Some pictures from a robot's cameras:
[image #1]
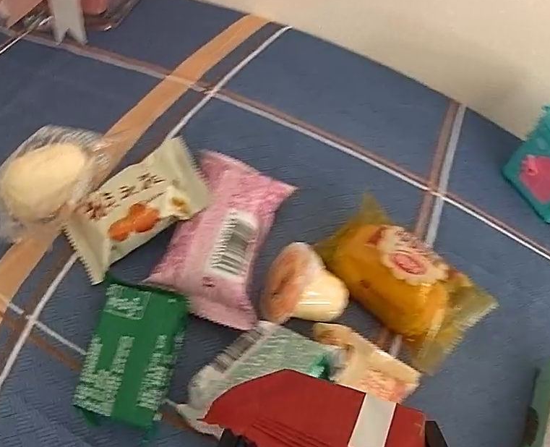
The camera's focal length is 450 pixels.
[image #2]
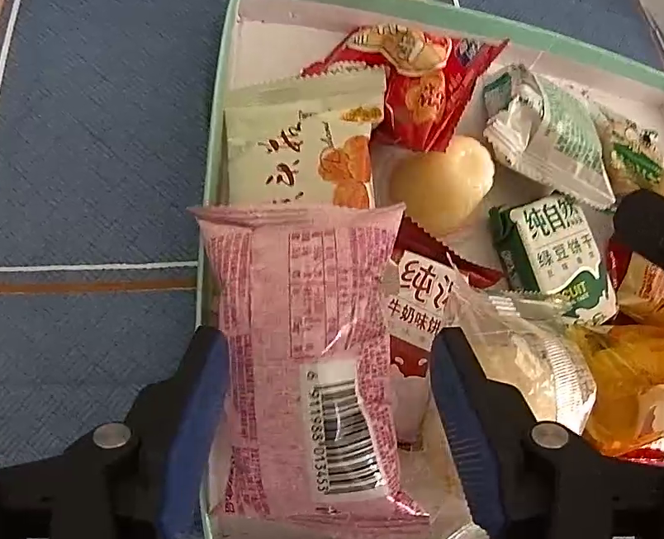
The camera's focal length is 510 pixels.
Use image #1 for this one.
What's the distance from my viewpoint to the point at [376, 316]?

approximately 10.3 inches

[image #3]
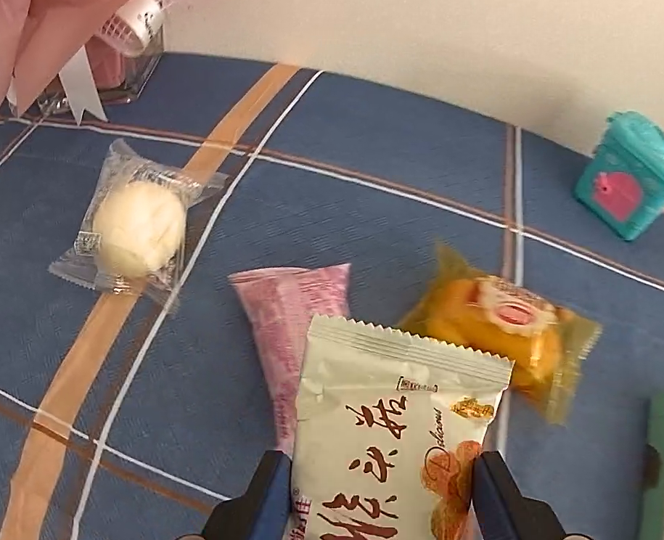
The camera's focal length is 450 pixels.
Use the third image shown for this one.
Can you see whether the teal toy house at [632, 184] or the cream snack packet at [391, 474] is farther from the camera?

the teal toy house

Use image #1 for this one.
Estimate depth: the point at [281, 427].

approximately 3.6 inches

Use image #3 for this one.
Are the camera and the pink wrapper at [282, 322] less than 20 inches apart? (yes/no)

yes

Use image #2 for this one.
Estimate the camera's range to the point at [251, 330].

approximately 5.3 inches

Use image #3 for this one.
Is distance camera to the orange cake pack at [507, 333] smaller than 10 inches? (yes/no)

yes

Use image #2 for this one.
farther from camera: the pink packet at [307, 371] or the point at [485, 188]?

the point at [485, 188]

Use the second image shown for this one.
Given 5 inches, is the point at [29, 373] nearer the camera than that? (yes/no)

no

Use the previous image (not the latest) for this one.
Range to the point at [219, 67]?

approximately 7.0 inches

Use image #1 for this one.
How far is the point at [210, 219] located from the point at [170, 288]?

approximately 1.7 inches

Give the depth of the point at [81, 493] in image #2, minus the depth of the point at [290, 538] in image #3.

-1.4 inches

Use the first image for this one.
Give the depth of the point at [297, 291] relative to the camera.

approximately 9.0 inches

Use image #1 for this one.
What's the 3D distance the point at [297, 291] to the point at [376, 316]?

approximately 2.5 inches

